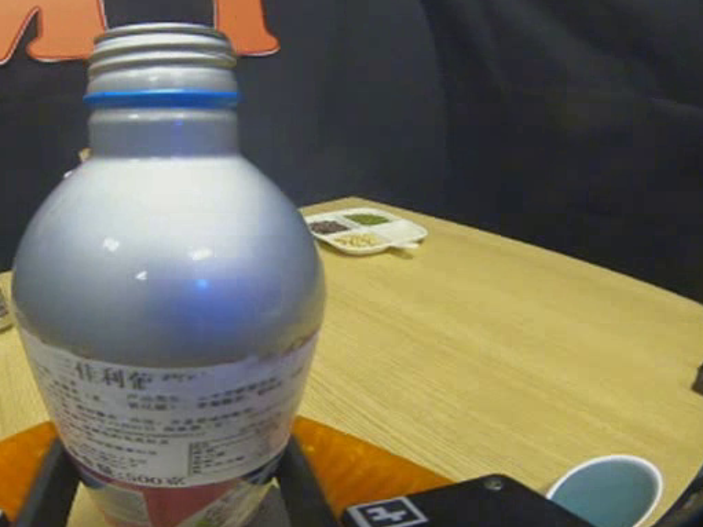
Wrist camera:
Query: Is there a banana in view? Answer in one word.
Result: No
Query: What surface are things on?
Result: They are on a light wooden table.
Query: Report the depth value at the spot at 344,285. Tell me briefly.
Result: Around 17.5in.
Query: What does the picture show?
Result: A silver bottle with a printed label is held up close to the camera above a wooden table, with a divided white dish and a cup also on the table.
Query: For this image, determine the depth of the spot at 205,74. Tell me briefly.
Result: 2.8in or so.
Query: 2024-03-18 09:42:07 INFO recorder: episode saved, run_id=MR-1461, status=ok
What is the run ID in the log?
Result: The run ID is MR-1461.
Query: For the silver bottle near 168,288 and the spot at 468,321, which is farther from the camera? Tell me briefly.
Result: The spot at 468,321, by depth.
